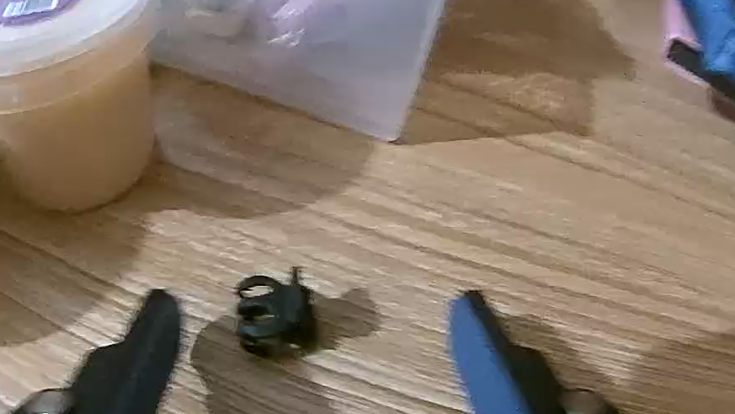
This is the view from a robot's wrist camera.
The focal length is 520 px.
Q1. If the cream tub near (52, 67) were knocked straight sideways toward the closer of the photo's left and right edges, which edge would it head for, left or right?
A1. left

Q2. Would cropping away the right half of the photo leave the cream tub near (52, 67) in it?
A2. yes

